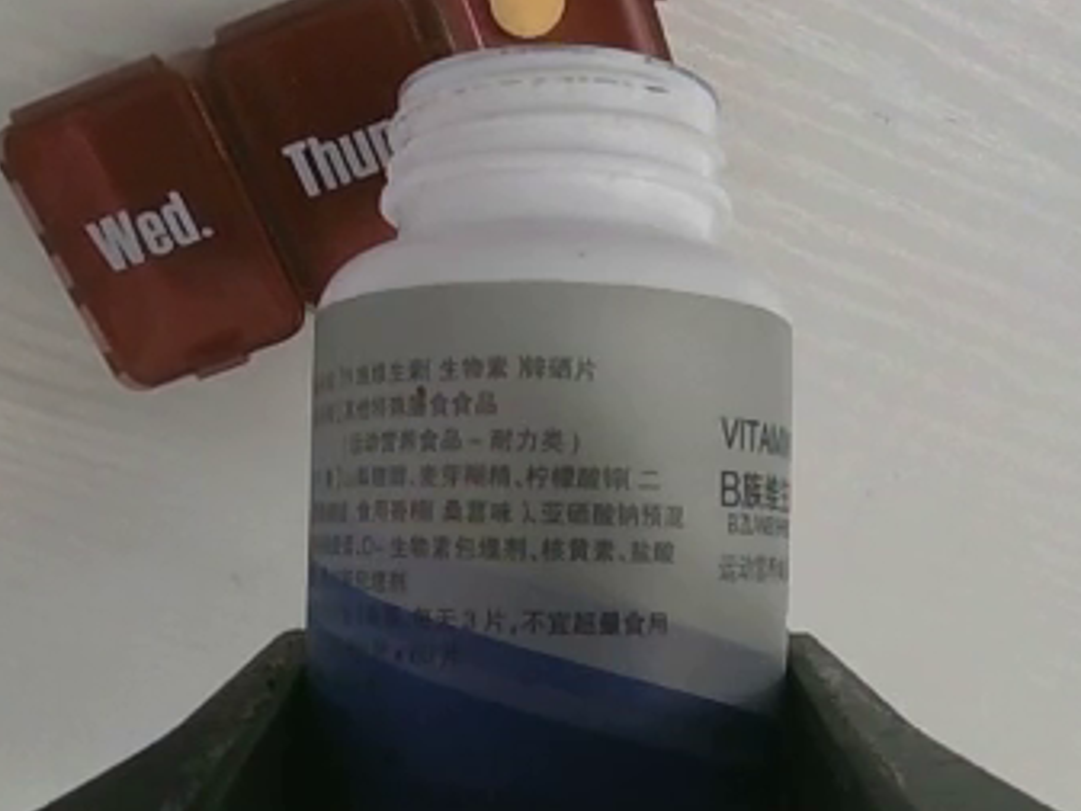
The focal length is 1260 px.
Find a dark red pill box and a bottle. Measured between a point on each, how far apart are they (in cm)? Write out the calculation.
Dark red pill box: pixel (200, 190), depth: about 16.1 cm
Bottle: pixel (550, 376), depth: about 11.1 cm
Gap in the image plane: about 5.4 cm
Depth gap = 16.1 - 11.1 = 5.0 cm
Straight-line distance = sqrt(gap in the image plane^2 + depth gap^2) = sqrt(5.4^2 + 5.0^2) = 7.4 cm
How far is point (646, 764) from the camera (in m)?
0.112
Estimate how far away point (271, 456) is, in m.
0.202
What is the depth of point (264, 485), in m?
0.204
